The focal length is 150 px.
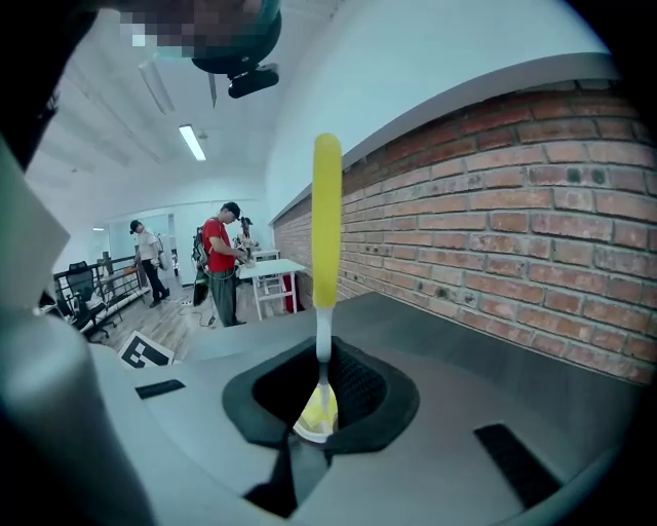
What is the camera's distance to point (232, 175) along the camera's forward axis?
331.0 centimetres

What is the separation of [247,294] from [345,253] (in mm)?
2687

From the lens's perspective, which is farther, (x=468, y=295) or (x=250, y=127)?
(x=250, y=127)

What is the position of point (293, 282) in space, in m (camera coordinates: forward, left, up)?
(1.454, 0.347, -0.208)

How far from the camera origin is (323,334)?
0.093 meters

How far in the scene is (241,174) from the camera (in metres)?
3.412

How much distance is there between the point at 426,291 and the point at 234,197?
14.456 ft

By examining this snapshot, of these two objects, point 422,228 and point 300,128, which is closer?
point 422,228

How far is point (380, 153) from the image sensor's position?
623 millimetres

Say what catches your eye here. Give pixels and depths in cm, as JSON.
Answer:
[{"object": "yellow-handled brush", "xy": [326, 220], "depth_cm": 7.5}]

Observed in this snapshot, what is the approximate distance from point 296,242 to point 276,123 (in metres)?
2.108

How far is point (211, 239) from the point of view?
119.1 cm

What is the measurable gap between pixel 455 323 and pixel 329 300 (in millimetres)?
572

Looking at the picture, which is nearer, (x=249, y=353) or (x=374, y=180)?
(x=249, y=353)

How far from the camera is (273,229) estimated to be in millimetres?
3980

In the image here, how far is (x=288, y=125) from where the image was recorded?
140.4 cm

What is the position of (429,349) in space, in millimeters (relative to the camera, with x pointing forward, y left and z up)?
(331, -264, -235)

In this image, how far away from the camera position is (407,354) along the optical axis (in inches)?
13.02
